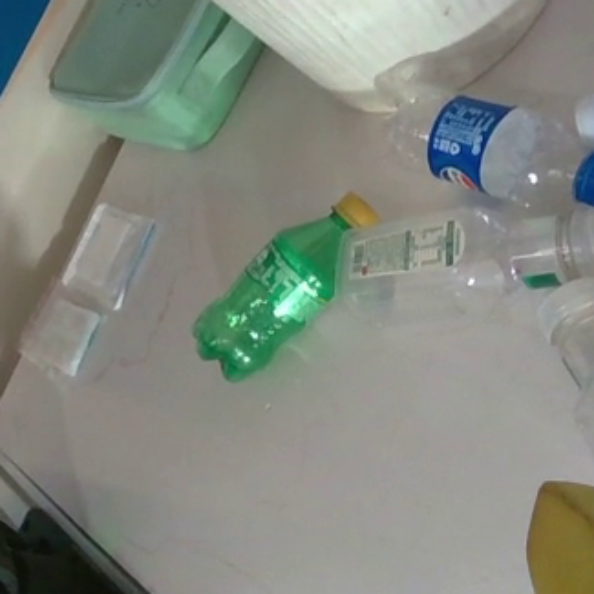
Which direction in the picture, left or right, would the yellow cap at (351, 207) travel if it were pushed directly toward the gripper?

left

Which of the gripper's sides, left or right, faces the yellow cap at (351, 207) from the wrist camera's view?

right

